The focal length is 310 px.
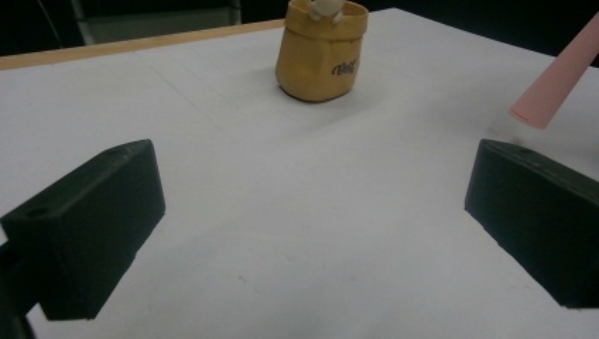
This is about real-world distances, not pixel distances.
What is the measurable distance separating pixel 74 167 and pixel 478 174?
230 millimetres

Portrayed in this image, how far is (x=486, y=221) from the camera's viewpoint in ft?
0.277

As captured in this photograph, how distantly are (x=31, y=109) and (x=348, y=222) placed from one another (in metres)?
0.269

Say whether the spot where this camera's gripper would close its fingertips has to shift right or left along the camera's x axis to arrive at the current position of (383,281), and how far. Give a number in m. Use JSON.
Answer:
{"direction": "right", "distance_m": 0.038}

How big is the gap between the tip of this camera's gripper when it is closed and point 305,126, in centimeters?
16.2

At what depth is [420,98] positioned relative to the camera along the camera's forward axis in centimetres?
33.1

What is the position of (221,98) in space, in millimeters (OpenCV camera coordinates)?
(-75, -69, 292)

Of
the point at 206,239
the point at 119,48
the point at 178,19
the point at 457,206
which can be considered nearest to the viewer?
the point at 206,239

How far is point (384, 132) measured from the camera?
0.888 ft

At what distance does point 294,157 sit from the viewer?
23.1 centimetres

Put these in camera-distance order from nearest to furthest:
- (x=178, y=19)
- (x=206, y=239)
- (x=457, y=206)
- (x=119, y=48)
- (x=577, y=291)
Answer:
(x=577, y=291), (x=206, y=239), (x=457, y=206), (x=119, y=48), (x=178, y=19)

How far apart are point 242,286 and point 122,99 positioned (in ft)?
0.712

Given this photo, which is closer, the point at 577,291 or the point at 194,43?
the point at 577,291

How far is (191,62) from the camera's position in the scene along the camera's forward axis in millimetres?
348

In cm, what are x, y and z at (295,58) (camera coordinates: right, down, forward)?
(-0.4, -10.1, 27.8)

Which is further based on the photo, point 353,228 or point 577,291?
point 353,228

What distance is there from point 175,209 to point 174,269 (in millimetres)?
41

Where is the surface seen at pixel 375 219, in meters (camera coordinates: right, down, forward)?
(0.047, 0.031, 0.191)

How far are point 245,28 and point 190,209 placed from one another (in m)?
0.389

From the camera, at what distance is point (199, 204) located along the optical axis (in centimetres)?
18.8

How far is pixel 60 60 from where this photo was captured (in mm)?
332

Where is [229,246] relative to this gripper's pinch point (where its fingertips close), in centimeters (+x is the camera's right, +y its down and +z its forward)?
(-4.3, 4.6, 5.8)

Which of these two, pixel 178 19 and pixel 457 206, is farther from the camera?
pixel 178 19

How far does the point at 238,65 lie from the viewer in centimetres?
35.3

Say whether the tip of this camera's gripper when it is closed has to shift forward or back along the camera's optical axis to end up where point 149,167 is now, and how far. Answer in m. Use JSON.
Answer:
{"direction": "back", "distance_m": 0.029}

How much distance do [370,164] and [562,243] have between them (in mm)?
170

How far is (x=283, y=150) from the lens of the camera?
237mm
